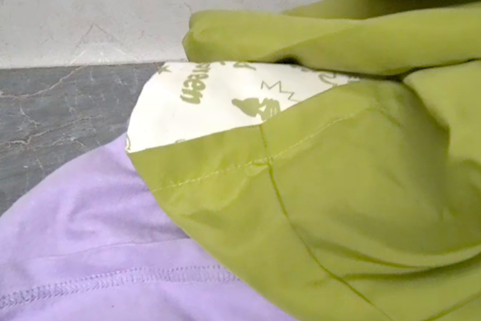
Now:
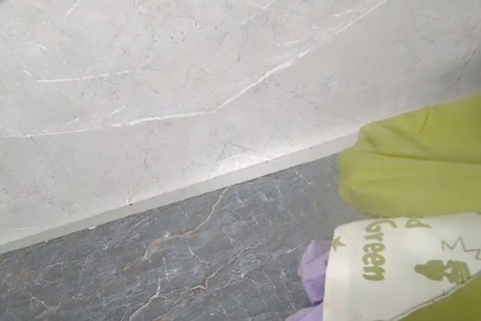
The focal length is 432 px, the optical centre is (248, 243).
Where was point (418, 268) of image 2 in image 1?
[235, 102]
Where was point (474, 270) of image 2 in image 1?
[284, 107]
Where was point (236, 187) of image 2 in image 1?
[92, 68]
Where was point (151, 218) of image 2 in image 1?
out of view
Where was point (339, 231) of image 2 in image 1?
[169, 64]
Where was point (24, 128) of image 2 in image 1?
out of view
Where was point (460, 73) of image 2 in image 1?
hidden
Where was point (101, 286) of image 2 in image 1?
out of view
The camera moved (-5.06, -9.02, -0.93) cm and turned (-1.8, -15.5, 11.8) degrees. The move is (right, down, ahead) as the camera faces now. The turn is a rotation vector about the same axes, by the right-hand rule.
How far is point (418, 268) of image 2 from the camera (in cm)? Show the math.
Match in image 1: (235, 102)
Lens distortion: small, but non-square pixels can throw off triangulation
Estimated depth ≈ 22.4 cm
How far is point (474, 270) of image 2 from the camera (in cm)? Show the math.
Match in image 1: (284, 107)
Lens distortion: small, but non-square pixels can throw off triangulation
Estimated depth ≈ 21.2 cm
